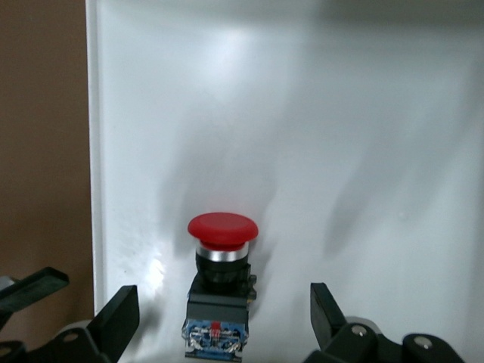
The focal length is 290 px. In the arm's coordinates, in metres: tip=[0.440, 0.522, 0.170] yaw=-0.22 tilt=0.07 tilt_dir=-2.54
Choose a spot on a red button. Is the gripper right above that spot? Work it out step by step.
Red button: pixel (221, 281)
Where the gripper would land: (226, 276)
Error right in the image: about -0.003 m
Error up in the image: about -0.003 m
Image right, in the arm's axes = (cos(yaw), sin(yaw)) = (cos(-0.22), sin(-0.22)) = (0.976, -0.218)
Image up, in the arm's axes = (-sin(yaw), cos(yaw)) = (0.218, 0.976)
Move = error right * image right + error up * image up = -0.003 * (0.976, -0.218) + (-0.003) * (0.218, 0.976) = (-0.004, -0.002) m
Goal = tip + move = (0.440, 0.522) + (-0.004, -0.002) = (0.436, 0.520) m
Length of the move = sqrt((-0.004)^2 + (-0.002)^2) = 0.004 m
Lined up (within 0.02 m)? 0.004 < 0.02, so yes
